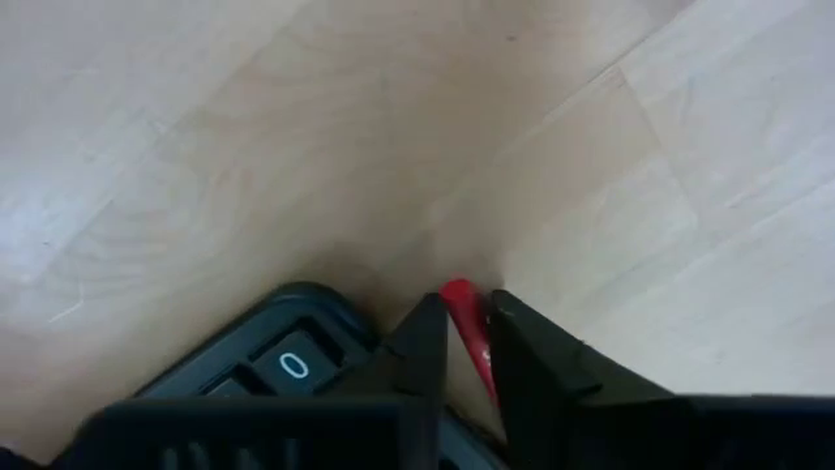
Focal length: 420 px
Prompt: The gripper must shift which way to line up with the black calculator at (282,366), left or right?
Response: left

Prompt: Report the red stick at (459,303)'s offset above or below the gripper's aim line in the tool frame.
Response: 1.0cm up

